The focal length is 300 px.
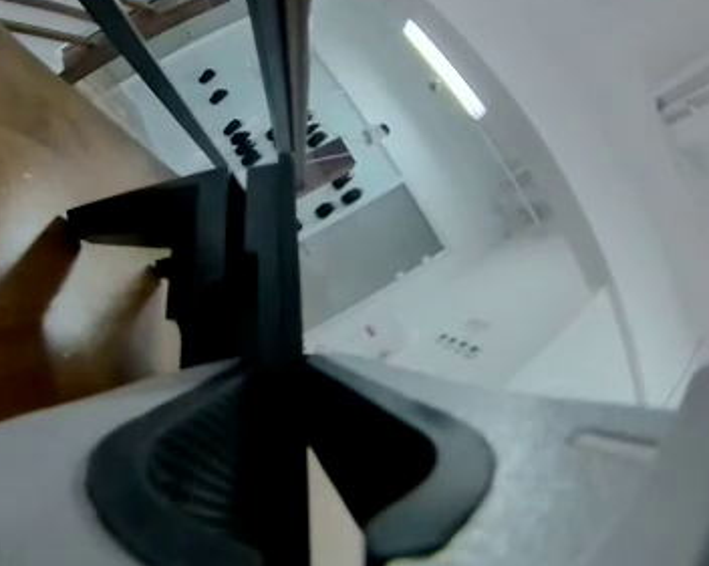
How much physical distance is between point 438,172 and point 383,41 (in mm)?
1889

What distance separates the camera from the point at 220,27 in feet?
8.979

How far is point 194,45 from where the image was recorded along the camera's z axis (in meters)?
2.939

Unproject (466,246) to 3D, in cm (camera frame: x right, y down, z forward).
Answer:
(142.8, -42.4, 393.9)

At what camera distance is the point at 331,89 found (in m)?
3.560

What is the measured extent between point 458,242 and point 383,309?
1.274m

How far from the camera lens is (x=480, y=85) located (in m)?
1.627

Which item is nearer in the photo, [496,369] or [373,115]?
[496,369]

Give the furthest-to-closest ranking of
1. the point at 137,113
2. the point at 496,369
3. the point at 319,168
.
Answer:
the point at 137,113
the point at 496,369
the point at 319,168

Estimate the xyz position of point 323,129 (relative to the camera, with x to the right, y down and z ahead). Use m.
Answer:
(-0.334, -1.940, 3.558)

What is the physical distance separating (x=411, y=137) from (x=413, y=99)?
19.91 inches

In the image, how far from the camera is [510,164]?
10.875 feet

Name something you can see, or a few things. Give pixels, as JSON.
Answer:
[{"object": "handset", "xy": [204, 244]}]

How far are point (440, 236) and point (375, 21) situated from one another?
3.001 meters

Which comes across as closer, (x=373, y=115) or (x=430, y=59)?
(x=430, y=59)

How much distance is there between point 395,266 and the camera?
3839 mm

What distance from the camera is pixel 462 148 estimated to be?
3660mm

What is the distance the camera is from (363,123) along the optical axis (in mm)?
3665
